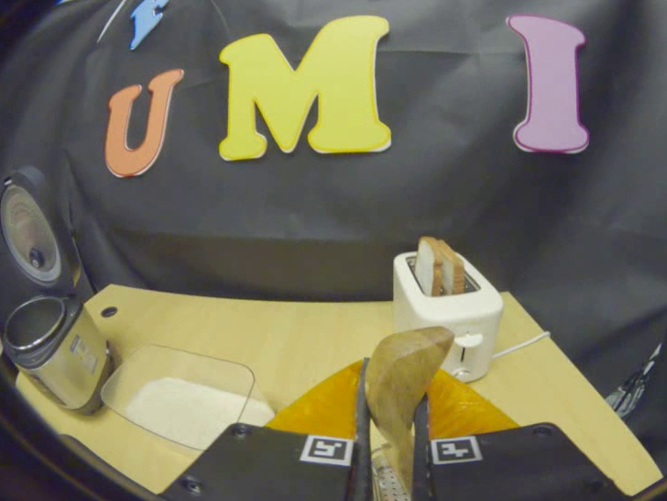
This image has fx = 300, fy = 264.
Operator: How much distance separates the camera from the wooden spoon @ (401, 379)?
Robot: 3.8in.
Operator: How much distance separates the camera from the spot at pixel (420, 111)?
Robot: 17.0in.
Operator: How much distance separates the camera from the spot at pixel (486, 110)?
Robot: 15.5in.
Operator: How much distance separates the camera from the spot at pixel (314, 249)?
Robot: 22.9in.
Operator: How much distance separates the camera from the spot at pixel (336, 295)?
Robot: 25.2in.
Operator: How much distance separates the camera from the spot at pixel (363, 399)?
Robot: 4.0in.
